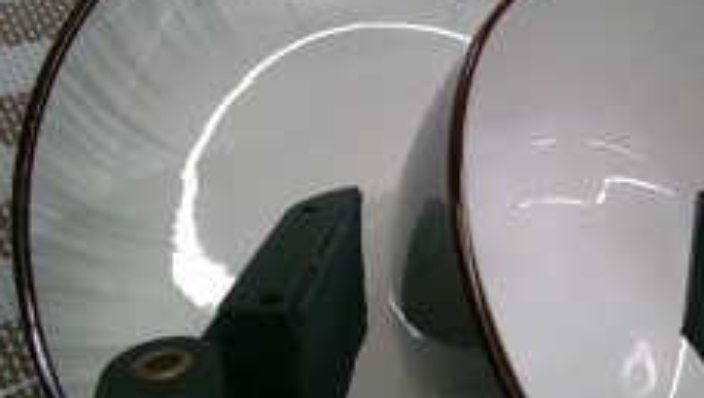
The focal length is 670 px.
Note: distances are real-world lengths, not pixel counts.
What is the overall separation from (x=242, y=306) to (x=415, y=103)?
0.112 metres

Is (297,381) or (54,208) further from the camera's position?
(54,208)

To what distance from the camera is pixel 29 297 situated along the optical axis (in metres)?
0.106

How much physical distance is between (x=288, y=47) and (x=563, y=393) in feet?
0.350

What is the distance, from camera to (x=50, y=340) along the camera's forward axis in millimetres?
106

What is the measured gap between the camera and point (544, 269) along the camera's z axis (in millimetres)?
167

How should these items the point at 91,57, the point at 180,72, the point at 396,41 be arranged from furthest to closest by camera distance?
the point at 396,41 > the point at 180,72 > the point at 91,57

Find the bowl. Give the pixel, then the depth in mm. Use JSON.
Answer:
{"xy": [677, 112], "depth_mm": 149}

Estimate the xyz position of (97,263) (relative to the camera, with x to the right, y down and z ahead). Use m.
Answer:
(-0.043, 0.011, 0.125)

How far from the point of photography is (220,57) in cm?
15.7

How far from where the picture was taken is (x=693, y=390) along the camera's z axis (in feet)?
0.514

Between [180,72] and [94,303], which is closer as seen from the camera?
[94,303]

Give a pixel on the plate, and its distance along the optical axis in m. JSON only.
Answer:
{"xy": [199, 66], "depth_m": 0.153}

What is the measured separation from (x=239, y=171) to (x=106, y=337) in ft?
0.154

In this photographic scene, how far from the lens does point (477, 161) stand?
16.3 cm

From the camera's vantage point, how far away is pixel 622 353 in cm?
16.3

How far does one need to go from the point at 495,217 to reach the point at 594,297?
0.034 meters

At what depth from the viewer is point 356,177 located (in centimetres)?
16.3

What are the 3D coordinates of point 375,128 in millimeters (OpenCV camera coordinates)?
(7, -18, 170)
